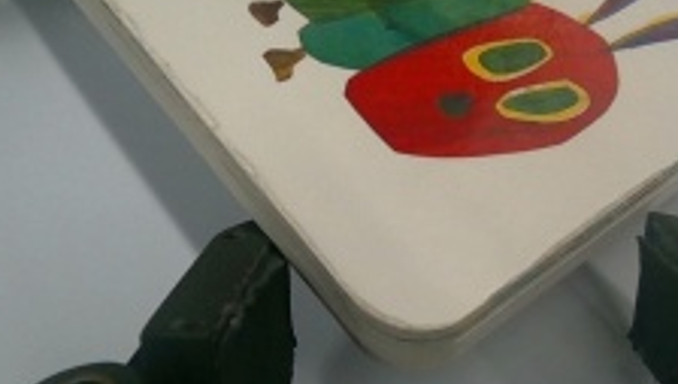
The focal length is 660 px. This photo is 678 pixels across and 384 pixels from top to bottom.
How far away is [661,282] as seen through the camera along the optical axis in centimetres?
7.9

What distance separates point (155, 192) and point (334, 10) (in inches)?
2.22

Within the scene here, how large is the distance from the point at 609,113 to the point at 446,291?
0.038 m

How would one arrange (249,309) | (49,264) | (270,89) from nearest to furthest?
1. (249,309)
2. (270,89)
3. (49,264)

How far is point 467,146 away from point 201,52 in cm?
4.2

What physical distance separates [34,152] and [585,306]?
0.397 feet

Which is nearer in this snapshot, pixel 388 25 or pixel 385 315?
pixel 385 315

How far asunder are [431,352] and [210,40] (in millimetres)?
57

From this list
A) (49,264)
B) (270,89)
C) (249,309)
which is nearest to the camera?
(249,309)

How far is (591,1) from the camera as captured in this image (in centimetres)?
10.9

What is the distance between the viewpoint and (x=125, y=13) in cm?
10.7

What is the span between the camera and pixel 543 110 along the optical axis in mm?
93

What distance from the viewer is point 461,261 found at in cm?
8.0

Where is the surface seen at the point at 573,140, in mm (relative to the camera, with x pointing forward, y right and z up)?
(90, 33, 7)

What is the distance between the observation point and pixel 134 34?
104 mm

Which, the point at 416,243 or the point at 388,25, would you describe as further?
the point at 388,25

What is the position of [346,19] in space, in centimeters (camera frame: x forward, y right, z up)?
(10.6, 0.2, 2.7)

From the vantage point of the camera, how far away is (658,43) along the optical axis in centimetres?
10.0

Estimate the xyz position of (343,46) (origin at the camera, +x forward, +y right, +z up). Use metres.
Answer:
(0.102, 0.001, 0.022)

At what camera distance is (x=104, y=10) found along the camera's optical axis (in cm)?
11.2

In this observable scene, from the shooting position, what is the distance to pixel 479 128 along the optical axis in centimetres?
9.2

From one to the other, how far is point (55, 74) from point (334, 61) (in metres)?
0.093

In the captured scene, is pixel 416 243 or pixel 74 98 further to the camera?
pixel 74 98
